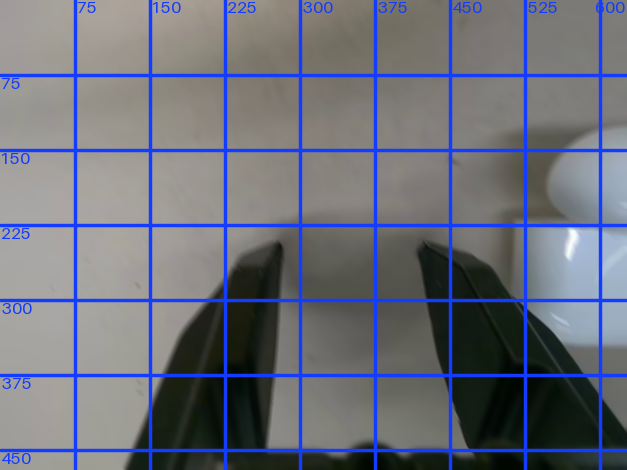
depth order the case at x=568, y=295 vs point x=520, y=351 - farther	the case at x=568, y=295
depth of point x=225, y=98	98 mm
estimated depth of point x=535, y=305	90 mm
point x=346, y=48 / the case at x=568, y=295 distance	77 mm
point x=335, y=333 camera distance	103 mm
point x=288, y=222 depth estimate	103 mm
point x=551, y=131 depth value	92 mm
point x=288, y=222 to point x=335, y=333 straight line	32 mm
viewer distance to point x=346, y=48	94 mm
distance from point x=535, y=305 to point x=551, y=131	42 mm
